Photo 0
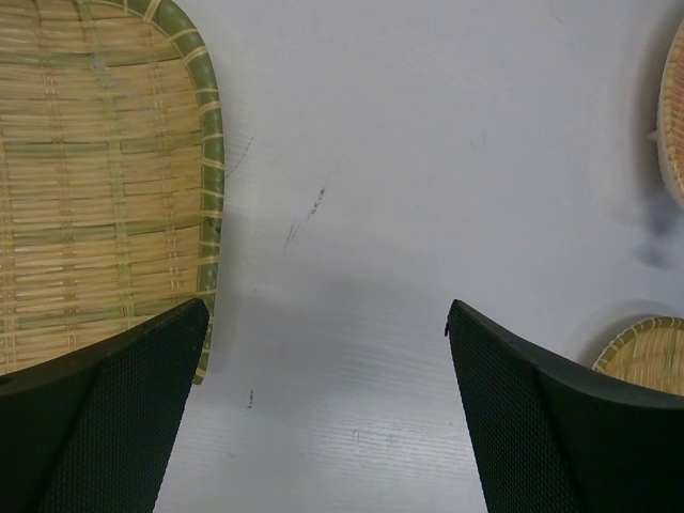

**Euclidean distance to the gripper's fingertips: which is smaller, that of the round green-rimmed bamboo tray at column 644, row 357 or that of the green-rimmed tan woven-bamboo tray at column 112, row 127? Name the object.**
green-rimmed tan woven-bamboo tray

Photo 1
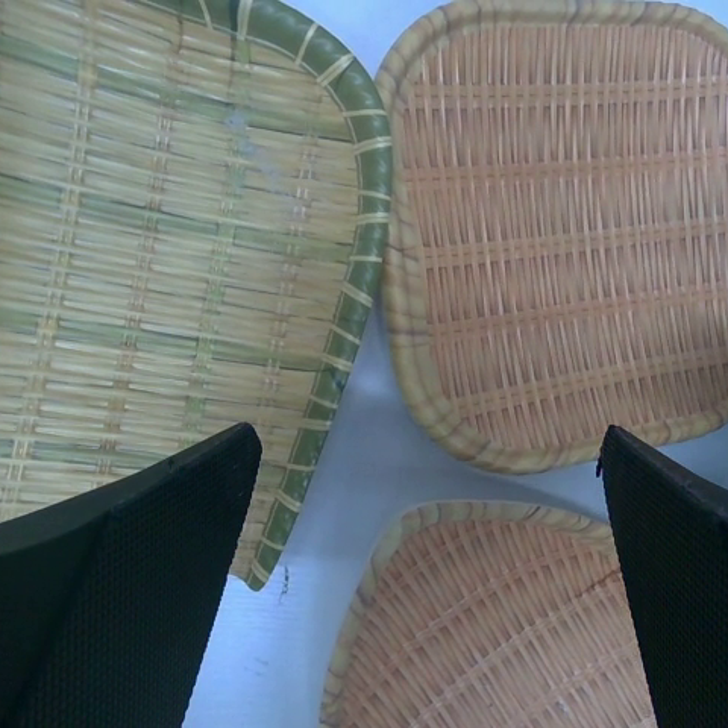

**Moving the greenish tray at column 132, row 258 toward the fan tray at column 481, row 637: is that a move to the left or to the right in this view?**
right

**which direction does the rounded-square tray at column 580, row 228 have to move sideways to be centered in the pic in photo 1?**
left

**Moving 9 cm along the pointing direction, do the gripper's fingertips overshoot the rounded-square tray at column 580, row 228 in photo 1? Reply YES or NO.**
NO

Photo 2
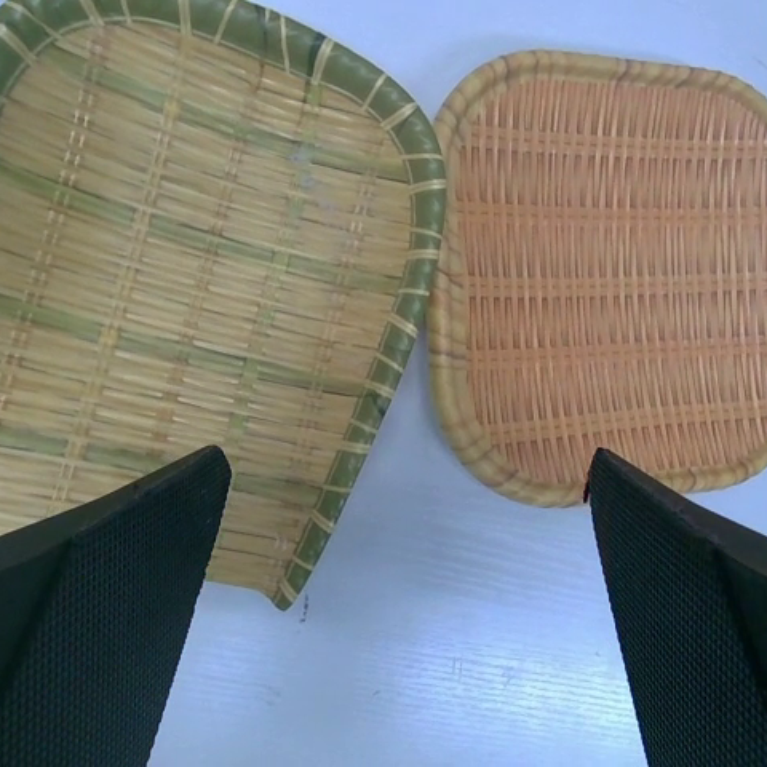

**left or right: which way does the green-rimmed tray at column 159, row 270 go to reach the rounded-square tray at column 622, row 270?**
right

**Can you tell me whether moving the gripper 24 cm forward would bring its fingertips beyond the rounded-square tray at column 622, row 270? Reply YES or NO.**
YES

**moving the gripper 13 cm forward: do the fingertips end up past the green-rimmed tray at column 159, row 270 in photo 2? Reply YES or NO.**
YES

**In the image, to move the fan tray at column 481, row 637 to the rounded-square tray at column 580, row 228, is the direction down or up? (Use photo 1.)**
up

